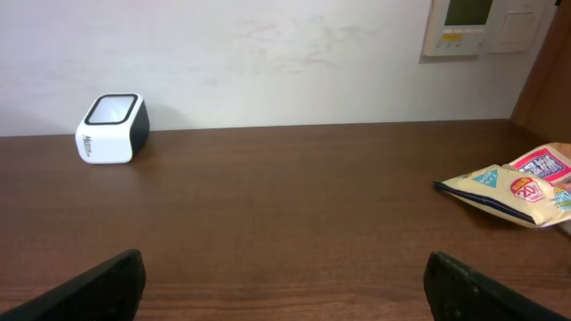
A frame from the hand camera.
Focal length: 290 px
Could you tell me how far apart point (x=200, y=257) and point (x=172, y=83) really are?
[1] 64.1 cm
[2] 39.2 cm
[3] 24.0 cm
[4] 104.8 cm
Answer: 2
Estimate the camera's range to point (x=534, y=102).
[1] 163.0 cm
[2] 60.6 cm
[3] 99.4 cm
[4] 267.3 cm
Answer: 2
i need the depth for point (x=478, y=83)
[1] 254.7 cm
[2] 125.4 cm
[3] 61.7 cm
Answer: 3
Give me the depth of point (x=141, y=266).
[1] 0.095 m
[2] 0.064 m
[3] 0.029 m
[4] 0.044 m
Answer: 1
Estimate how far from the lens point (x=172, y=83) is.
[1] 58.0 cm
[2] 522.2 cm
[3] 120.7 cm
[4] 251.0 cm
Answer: 1
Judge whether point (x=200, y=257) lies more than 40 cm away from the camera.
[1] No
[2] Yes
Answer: 1
